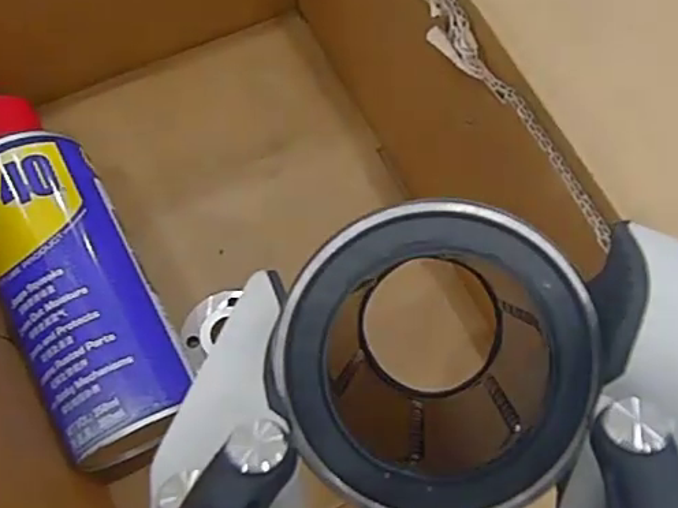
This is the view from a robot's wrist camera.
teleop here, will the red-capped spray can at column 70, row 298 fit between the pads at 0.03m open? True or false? false
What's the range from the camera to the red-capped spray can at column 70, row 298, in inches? 11in
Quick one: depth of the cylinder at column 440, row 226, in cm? 10cm
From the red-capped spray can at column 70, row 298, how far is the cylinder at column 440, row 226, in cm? 25cm
